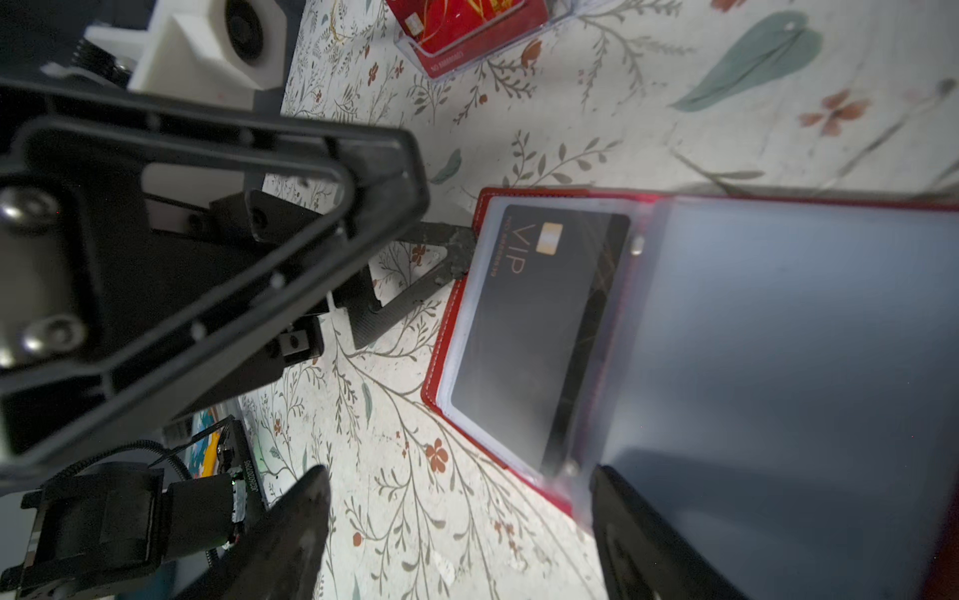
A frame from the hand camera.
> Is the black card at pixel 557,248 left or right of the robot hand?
right
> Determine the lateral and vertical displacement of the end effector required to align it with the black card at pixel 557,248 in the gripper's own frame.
3.7 centimeters right, 4.5 centimeters up
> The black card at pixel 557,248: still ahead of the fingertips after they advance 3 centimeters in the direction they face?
yes
